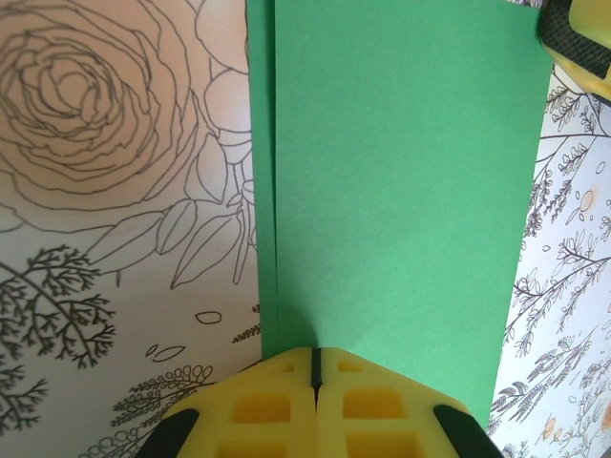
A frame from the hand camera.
What's the depth to pixel (189,109) (meters)? 0.063
I wonder if pixel (589,437) is further away from the camera than pixel (357,255). Answer yes or no. Yes.
Tell me the distance from the viewpoint to pixel (333,176). In meters, please. 0.082
Depth to pixel (550,123), please. In meters, please. 0.119
Give me the depth of pixel (251,163). In meters, please. 0.071
Work out how far pixel (393,93) is from the camera's viewpoint. In meters, please. 0.084
What's the length of the vector from pixel (550,123) to pixel (589,437) (meters)? 0.246
